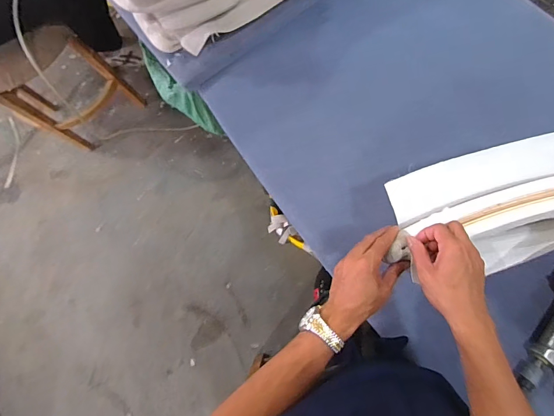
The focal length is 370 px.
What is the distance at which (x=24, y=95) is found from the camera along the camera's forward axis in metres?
1.72

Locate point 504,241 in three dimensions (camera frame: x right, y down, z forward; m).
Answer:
(0.328, 0.049, 0.487)

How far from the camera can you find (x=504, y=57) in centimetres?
76.4

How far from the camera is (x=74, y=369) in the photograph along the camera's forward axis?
1.57 m

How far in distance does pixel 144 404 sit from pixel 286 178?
3.768ft

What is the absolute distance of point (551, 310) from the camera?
0.59 metres

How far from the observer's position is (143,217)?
5.480ft

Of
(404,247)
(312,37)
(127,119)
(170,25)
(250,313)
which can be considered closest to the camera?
(404,247)

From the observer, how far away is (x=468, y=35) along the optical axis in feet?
2.54

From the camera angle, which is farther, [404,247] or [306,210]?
[306,210]

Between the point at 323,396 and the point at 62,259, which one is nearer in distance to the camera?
the point at 323,396

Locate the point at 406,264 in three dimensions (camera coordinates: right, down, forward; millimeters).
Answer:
(185, 80, 502)

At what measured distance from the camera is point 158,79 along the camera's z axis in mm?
1179

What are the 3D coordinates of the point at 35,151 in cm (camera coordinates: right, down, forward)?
(-105.4, -26.5, 182.0)

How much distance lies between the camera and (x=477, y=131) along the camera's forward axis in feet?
2.51

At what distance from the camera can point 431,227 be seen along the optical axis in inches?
18.33

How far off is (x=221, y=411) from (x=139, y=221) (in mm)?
1335

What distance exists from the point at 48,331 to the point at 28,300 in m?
0.16

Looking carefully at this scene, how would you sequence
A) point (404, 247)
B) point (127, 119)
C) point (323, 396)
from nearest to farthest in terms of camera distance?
point (323, 396), point (404, 247), point (127, 119)

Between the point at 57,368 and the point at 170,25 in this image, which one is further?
the point at 57,368

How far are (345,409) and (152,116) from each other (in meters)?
1.67

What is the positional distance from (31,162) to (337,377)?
5.986ft

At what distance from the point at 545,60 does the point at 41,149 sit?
196.6cm
